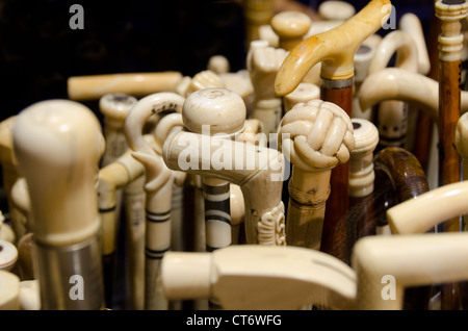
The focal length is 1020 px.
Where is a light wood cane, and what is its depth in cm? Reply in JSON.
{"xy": [154, 191], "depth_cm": 90.6}
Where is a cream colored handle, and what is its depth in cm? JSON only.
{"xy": [258, 274], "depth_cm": 65.9}
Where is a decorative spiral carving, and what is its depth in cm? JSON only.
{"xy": [316, 135], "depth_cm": 75.9}
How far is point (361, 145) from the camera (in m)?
0.86
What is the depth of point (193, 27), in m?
1.27
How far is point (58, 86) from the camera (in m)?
1.19
